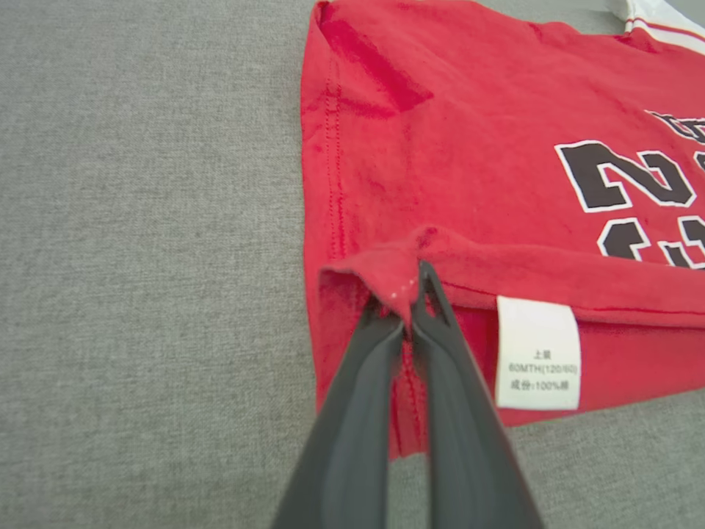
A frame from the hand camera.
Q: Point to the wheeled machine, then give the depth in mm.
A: not in view
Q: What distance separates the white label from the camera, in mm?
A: 107 mm
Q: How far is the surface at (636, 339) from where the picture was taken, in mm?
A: 136 mm
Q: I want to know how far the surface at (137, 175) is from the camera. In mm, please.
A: 160 mm
